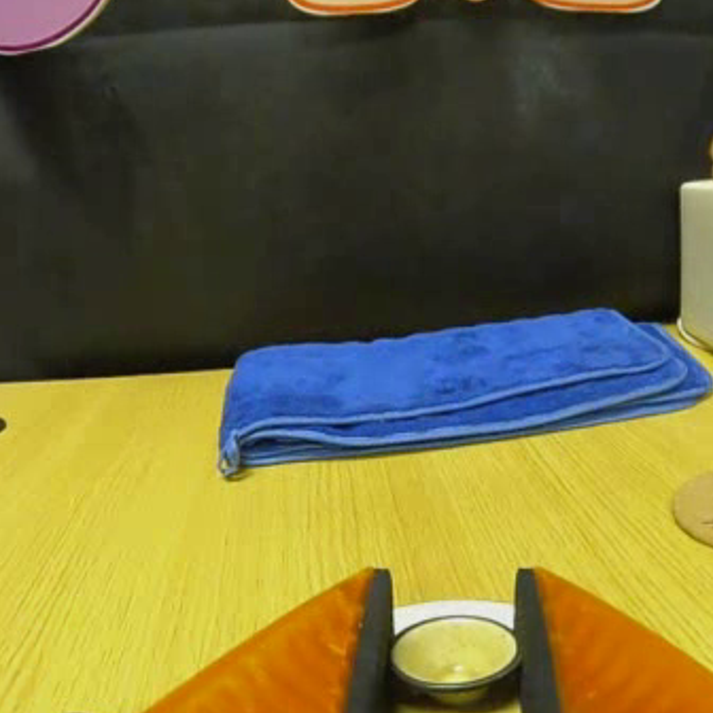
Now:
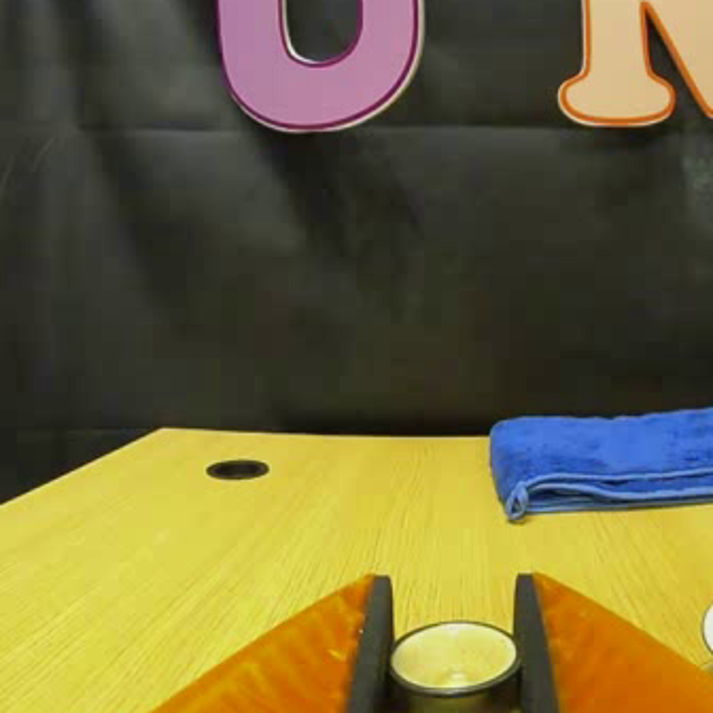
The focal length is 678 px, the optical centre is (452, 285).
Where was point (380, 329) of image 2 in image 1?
[114, 261]
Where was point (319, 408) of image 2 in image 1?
[68, 350]
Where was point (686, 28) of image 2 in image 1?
out of view
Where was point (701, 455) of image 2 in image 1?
[457, 385]
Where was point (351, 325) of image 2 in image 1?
[84, 260]
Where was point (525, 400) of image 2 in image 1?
[274, 325]
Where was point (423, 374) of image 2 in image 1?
[164, 307]
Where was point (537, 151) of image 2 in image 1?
[270, 49]
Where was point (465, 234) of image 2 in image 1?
[193, 148]
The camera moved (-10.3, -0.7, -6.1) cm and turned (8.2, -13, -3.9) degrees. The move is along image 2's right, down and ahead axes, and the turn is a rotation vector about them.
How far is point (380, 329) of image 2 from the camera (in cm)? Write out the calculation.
Same point in image 1: (114, 261)
Lens distortion: too large to triangulate
Depth ≈ 68.7 cm
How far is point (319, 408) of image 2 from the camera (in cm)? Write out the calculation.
Same point in image 1: (68, 350)
Lens distortion: too large to triangulate
Depth ≈ 69.7 cm
